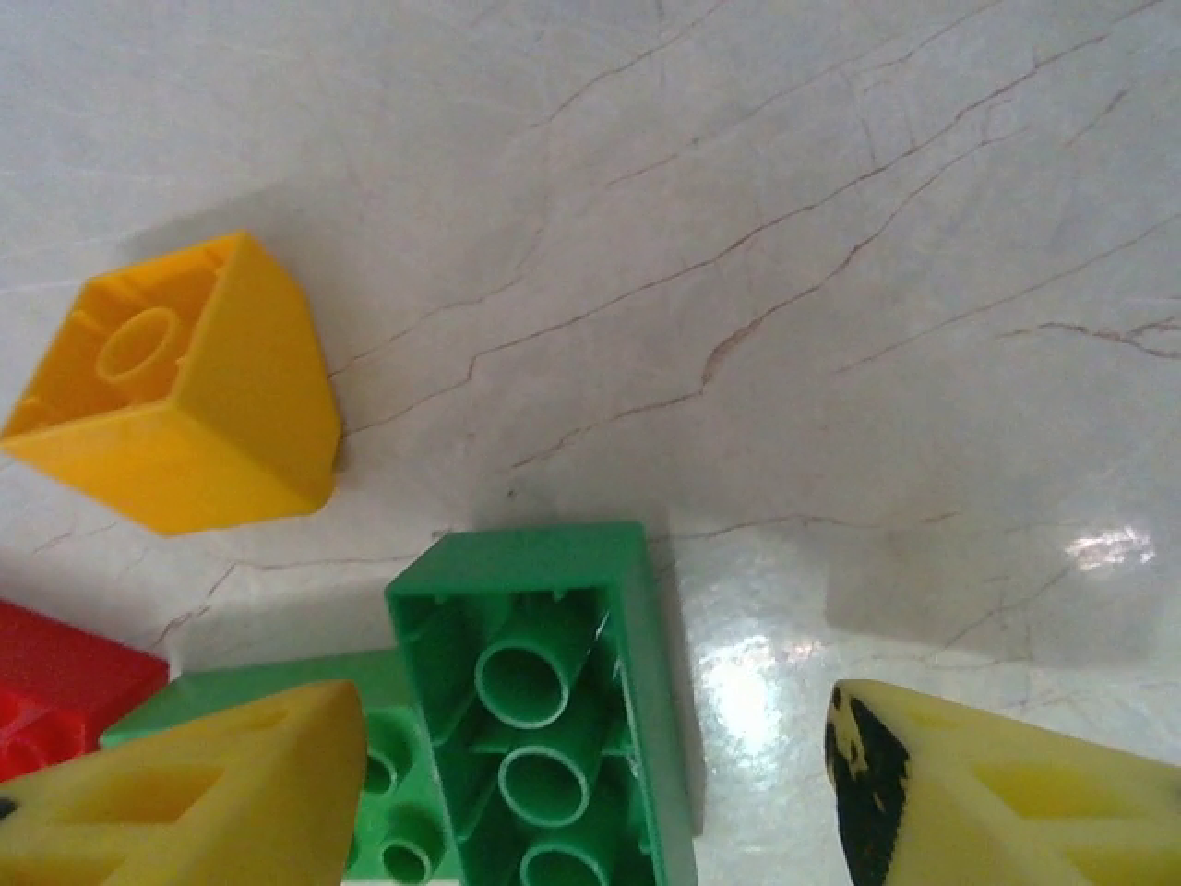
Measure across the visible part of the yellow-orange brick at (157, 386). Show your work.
Real size ≈ 4.1 cm
Opposite edges: (125, 269), (197, 530)
Size in pixels = √((197 − 125)² + (530 − 269)²) = 271 px
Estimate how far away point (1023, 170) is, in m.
0.085
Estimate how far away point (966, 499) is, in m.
0.096
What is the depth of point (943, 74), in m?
0.084
